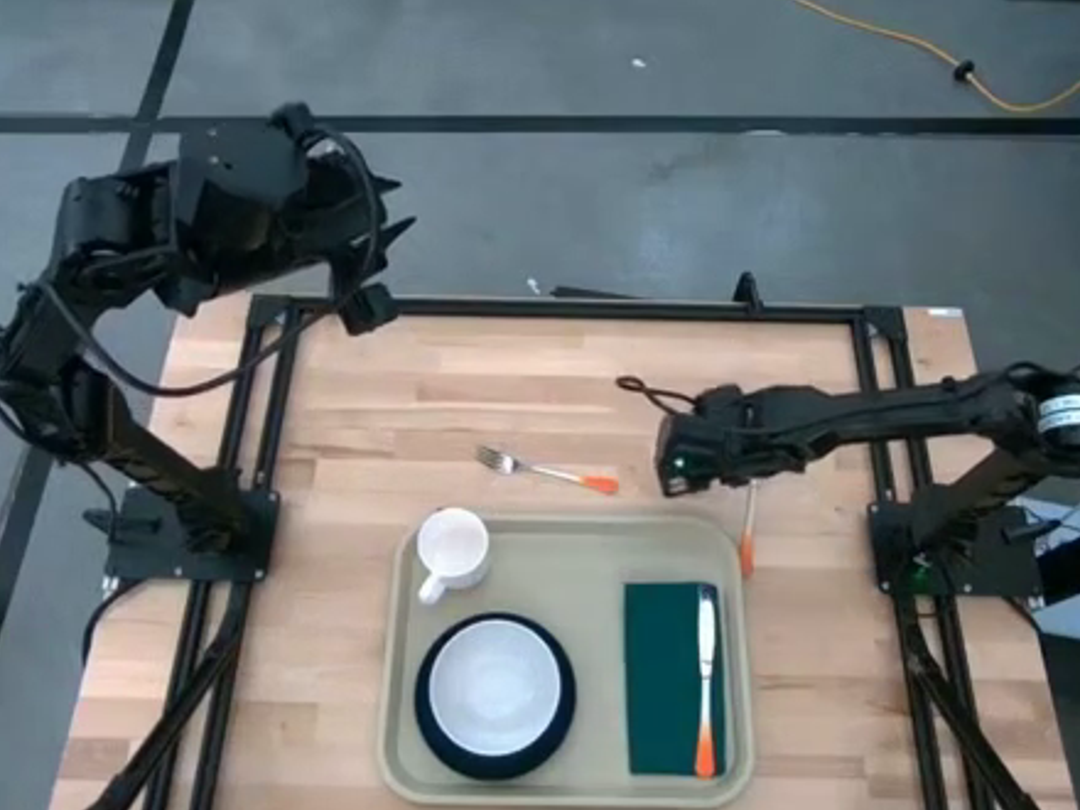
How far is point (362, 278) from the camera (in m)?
0.639
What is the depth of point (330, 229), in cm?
57.0
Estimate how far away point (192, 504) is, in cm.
88.5
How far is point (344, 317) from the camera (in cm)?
64.2
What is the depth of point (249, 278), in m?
0.562
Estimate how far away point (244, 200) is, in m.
0.483
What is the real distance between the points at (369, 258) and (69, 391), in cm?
30.1
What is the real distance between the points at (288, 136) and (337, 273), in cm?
10.7
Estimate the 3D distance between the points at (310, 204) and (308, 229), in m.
0.018
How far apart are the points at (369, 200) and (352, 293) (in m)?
0.085
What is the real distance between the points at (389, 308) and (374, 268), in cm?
3.6
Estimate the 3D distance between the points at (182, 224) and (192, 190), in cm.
2.6
